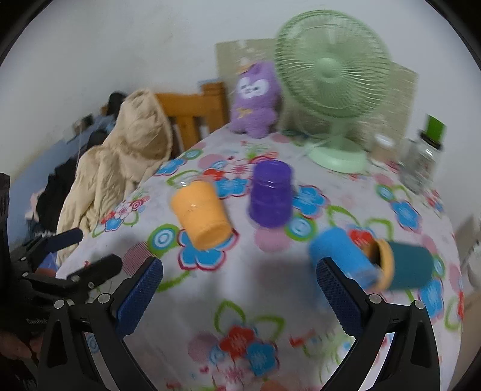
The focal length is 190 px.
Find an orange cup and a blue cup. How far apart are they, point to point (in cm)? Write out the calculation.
Orange cup: at (203, 215), depth ≈ 21.6 cm
Blue cup: at (346, 259), depth ≈ 14.9 cm
Difference in the image plane ≈ 14.8 cm
Depth difference = 21.6 − 14.9 = 6.7 cm
Distance = √(difference in the image plane² + depth difference²) = √(14.8² + 6.7²) = 16.2 cm
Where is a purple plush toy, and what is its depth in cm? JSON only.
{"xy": [255, 99], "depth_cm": 42.0}
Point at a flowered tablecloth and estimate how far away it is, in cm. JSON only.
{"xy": [271, 301], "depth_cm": 18.8}
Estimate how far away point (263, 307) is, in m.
0.183
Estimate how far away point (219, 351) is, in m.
0.148
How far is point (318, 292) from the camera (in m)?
0.187
